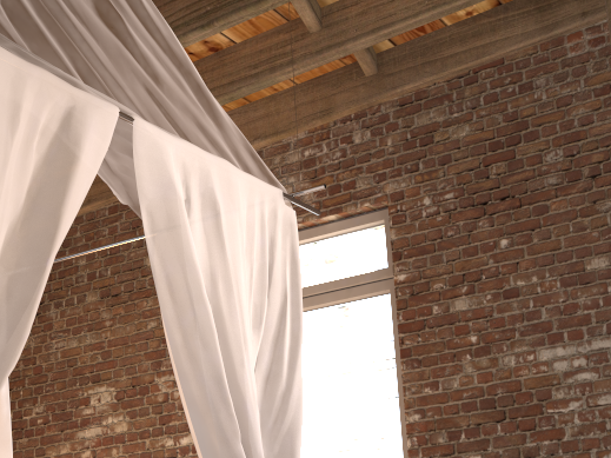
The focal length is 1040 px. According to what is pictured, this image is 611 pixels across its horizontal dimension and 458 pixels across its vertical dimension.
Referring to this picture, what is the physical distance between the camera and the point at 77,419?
650 centimetres

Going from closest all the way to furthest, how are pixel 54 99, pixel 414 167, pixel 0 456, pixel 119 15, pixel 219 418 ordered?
pixel 54 99 < pixel 219 418 < pixel 119 15 < pixel 0 456 < pixel 414 167

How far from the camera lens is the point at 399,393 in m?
5.42

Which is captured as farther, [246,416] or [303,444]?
[303,444]

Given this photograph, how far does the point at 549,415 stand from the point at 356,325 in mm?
1263

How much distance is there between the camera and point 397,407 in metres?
5.44

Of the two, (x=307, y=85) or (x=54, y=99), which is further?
(x=307, y=85)

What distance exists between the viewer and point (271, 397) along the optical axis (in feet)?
11.4

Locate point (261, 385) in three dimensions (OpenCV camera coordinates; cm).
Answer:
(-15, 53, 349)

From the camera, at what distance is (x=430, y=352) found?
5306 mm

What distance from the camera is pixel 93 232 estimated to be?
6802 mm

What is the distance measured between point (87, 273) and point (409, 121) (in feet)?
7.75

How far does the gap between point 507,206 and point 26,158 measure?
3.06m

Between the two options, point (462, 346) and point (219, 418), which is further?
point (462, 346)

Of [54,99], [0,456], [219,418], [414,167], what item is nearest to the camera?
[54,99]

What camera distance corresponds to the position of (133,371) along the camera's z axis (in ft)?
20.8

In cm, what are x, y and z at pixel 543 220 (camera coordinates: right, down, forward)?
(119, -4, 515)

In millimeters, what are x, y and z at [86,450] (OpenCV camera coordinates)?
(-1342, 1363, 6405)

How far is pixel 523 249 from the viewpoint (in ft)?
17.0

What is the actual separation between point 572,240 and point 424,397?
109 centimetres

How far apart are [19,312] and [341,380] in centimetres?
327

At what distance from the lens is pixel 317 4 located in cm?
534

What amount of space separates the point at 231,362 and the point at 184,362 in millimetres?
172
